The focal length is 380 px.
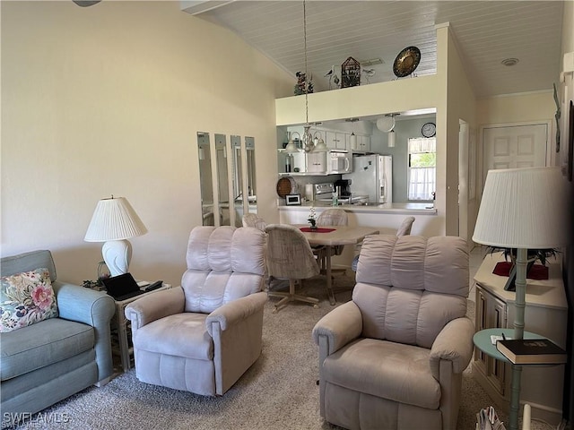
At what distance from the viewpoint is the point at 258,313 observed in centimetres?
282

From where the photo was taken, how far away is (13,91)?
9.34ft

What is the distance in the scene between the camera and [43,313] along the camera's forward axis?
258 cm

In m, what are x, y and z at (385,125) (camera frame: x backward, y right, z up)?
(-5.11, 1.32, 1.20)

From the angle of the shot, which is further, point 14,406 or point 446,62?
point 446,62

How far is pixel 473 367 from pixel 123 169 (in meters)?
3.41

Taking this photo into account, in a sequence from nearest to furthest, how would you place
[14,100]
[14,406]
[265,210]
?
[14,406]
[14,100]
[265,210]

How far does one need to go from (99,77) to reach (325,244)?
2667mm

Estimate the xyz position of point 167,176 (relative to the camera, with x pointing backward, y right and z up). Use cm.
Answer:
(-417, -131, 42)

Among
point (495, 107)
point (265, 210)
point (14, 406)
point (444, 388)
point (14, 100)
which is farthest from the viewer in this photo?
point (495, 107)

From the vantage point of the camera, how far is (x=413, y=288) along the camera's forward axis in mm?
2301

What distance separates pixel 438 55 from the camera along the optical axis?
4.52 metres

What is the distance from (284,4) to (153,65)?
167cm

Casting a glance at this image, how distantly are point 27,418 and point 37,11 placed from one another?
9.62 feet

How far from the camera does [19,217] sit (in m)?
2.89

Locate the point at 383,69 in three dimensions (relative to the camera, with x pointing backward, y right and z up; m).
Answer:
(-5.95, 1.51, 2.28)

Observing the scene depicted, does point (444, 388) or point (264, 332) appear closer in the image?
point (444, 388)

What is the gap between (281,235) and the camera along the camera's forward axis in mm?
3844

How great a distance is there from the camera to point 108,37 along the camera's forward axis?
3.54 metres

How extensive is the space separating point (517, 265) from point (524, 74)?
5.19m

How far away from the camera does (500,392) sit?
2.25m

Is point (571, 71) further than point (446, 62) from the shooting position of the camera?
No

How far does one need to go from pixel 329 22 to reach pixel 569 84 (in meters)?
3.02
